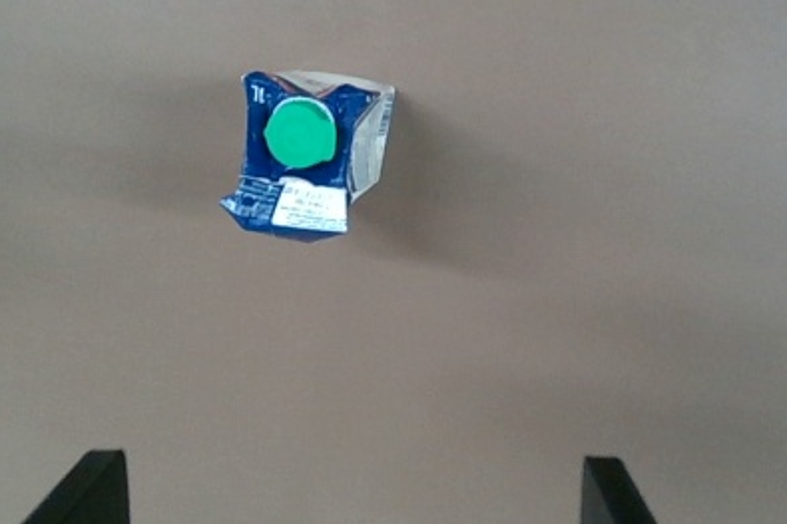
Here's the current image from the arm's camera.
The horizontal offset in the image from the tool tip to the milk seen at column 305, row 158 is 0.039 m left.
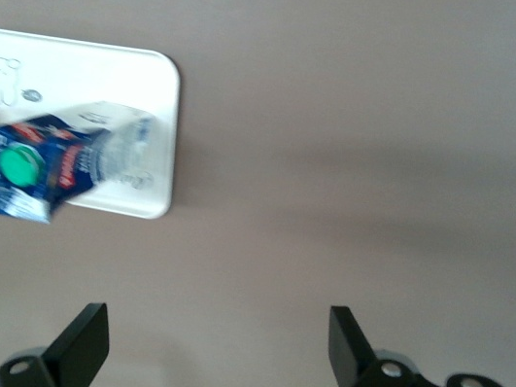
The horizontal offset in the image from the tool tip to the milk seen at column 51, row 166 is 0.152 m left.
